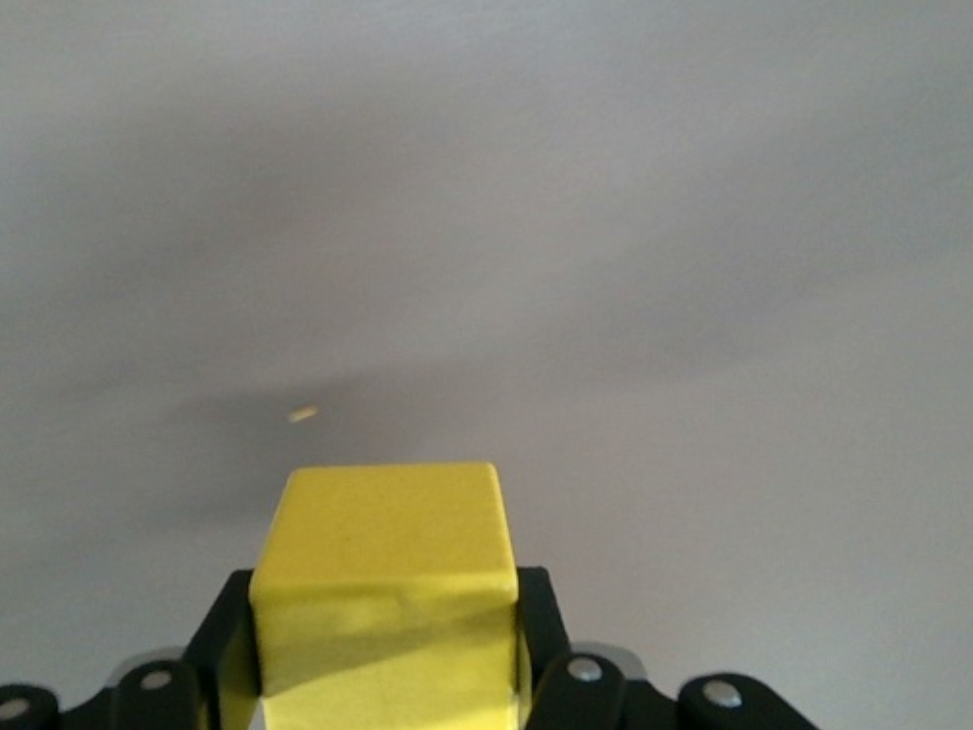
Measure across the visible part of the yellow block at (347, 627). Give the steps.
Real span ≈ 5.0 cm
Edge pixels: (254, 632), (520, 620)
Span in pixels = sqrt((520 - 254)^2 + (632 - 620)^2) = 266 px
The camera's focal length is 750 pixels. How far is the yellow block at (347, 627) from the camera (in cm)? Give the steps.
Distance from the camera = focal length * real span / span in pixels = 750 * 5.0 / 266 = 14.1 cm
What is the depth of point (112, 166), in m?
0.255
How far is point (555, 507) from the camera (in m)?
0.323
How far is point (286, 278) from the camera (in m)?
0.275
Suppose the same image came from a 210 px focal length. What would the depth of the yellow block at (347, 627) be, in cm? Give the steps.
Distance from the camera = focal length * real span / span in pixels = 210 * 5.0 / 266 = 3.9 cm
